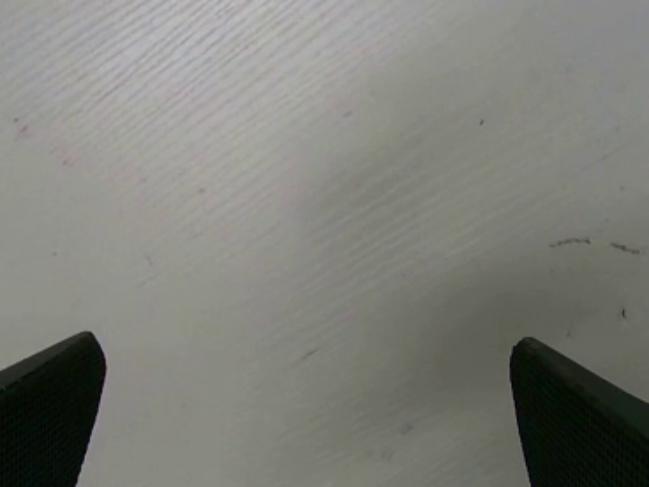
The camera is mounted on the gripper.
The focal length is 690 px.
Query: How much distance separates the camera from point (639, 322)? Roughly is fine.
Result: Roughly 11 in.
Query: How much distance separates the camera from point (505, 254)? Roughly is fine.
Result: Roughly 11 in.
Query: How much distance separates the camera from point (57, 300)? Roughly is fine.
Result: Roughly 12 in.
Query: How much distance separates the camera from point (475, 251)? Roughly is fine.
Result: Roughly 11 in.
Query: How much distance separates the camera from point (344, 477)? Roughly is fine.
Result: Roughly 12 in.
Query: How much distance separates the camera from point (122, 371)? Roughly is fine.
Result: Roughly 12 in.
